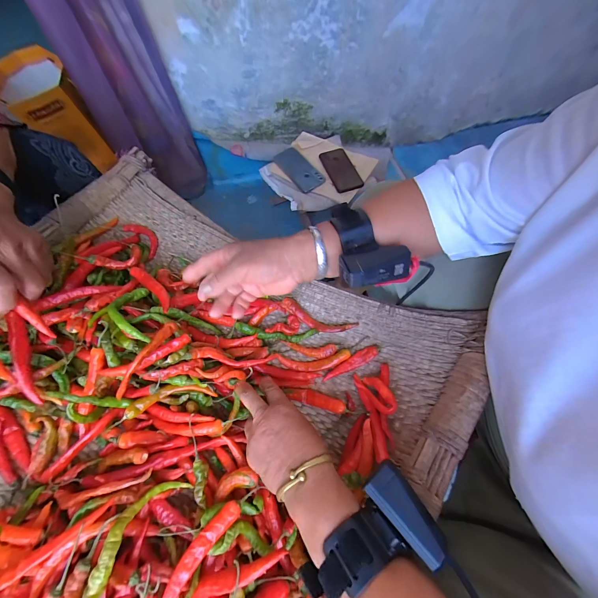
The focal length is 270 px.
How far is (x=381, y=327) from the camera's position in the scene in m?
0.37

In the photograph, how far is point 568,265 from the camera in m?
0.20

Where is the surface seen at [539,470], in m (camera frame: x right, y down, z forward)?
(0.171, 0.122, 0.191)

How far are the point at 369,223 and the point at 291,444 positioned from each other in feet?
0.77

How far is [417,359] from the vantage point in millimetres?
345

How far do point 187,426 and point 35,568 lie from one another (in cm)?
15.1

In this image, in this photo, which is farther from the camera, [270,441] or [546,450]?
[270,441]

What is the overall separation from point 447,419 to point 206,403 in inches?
10.87

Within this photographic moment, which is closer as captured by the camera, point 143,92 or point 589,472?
point 589,472

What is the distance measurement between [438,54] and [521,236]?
87.5 cm

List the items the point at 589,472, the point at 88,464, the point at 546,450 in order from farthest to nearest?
the point at 88,464, the point at 546,450, the point at 589,472

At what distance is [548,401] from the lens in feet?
0.66

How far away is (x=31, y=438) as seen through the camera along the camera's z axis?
13.34 inches

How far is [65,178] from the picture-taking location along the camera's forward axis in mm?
410

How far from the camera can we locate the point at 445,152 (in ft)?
3.67

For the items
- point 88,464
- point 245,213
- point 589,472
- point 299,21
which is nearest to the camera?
point 589,472

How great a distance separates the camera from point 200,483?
29.3 centimetres

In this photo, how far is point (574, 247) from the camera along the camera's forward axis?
0.664 feet

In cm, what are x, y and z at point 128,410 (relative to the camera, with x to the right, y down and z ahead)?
(-19.7, 12.9, 31.1)

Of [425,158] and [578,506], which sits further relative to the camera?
[425,158]

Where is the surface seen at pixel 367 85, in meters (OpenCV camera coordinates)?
(0.208, -0.652, 0.821)

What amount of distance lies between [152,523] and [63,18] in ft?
2.73

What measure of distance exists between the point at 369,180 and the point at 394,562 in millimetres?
788
